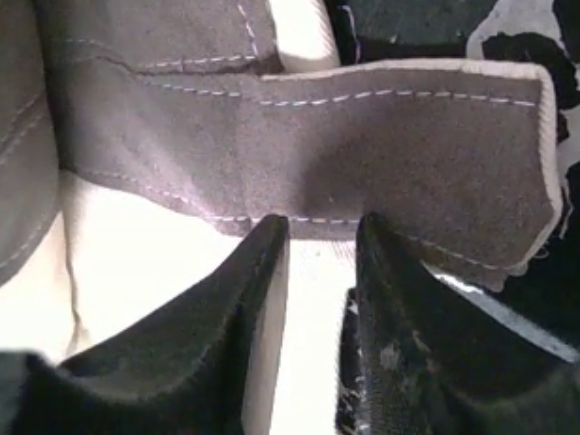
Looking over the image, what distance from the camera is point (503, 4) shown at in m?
0.112

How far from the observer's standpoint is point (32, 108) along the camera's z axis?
0.182 m

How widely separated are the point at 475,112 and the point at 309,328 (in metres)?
0.074

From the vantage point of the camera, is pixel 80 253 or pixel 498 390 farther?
pixel 80 253

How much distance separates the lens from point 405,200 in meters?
0.137

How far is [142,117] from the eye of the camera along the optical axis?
176 mm

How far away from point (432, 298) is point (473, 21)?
0.048 m

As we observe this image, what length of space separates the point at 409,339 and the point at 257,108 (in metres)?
0.074

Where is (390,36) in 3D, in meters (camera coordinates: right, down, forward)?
(0.018, -0.033, 0.130)

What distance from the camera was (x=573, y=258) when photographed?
125 mm

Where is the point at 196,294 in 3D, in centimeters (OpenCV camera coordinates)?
(-1.2, 1.0, 10.2)

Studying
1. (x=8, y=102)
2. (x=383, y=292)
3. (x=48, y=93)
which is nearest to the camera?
(x=383, y=292)

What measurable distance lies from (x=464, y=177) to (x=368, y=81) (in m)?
0.024

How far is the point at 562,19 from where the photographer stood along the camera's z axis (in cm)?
10.6

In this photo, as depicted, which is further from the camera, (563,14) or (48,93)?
(48,93)

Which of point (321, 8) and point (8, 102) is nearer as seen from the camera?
point (321, 8)

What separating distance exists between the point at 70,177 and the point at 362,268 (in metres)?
0.117

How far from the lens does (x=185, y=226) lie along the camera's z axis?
18.9 centimetres

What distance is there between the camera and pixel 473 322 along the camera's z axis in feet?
0.297

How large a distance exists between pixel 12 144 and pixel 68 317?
0.271ft

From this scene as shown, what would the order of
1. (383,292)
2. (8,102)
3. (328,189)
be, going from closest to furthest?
(383,292), (328,189), (8,102)

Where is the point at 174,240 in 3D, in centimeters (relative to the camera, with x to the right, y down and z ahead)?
(-3.0, 0.5, 19.5)

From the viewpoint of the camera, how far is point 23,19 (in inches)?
6.77
